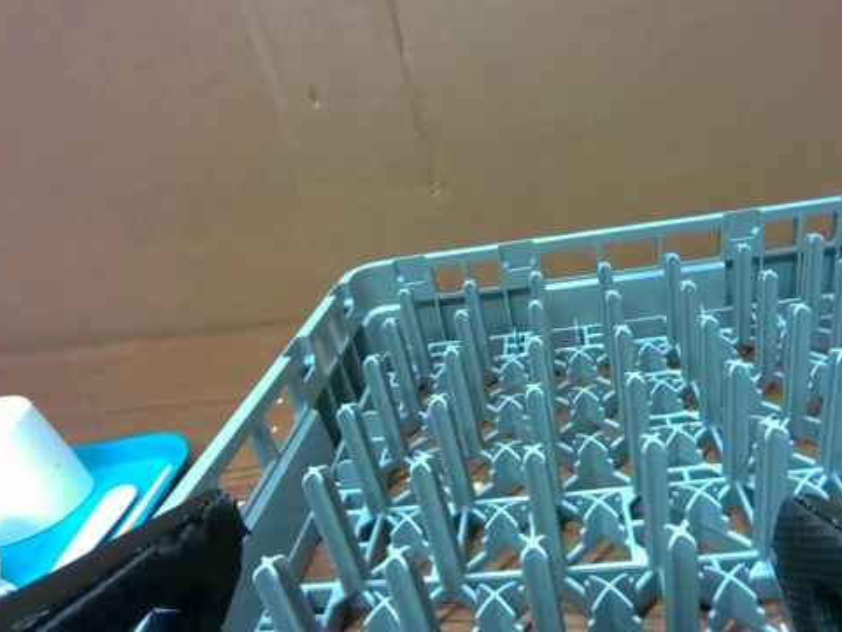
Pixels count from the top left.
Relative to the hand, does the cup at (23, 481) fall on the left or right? left
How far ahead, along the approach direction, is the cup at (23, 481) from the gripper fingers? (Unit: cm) 22.7 cm
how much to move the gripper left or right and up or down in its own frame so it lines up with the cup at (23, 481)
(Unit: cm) 33.1 cm to the left, 19.2 cm down
